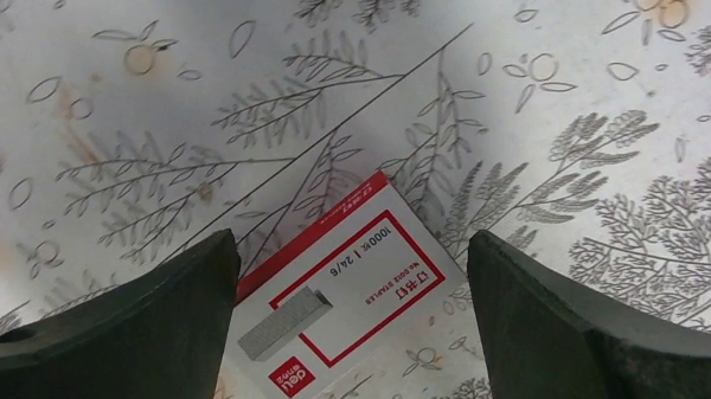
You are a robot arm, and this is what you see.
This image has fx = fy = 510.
[request] Would the red staple box make it through a 0.8 inches-wide passage?
[reply] no
[request] Estimate the camera's range to the red staple box.
[reply] 6.1 inches
[request] Along whichever side is longest, how long is the red staple box?
[reply] 2.9 inches
